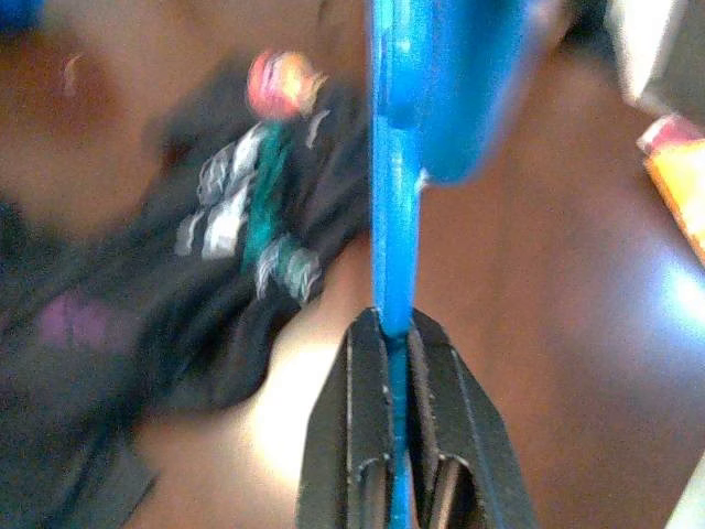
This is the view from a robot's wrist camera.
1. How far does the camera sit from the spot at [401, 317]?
8.7 cm
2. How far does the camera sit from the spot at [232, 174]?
33.1 cm
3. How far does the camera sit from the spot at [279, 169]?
33.6 cm
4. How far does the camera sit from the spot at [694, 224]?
32.7 cm
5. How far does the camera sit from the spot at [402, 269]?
8.3 cm
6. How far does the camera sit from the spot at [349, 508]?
6.0 cm
